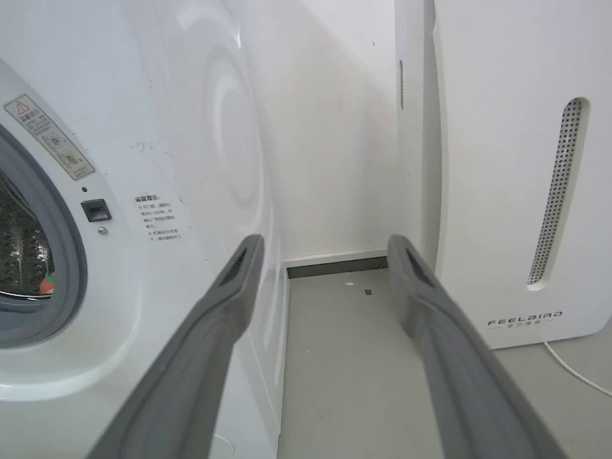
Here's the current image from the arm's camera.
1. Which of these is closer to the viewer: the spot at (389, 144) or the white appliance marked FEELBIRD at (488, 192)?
the white appliance marked FEELBIRD at (488, 192)
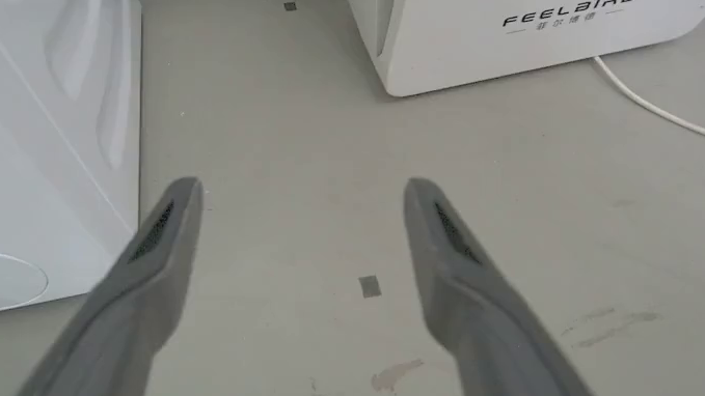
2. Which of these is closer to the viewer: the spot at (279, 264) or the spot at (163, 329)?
the spot at (163, 329)
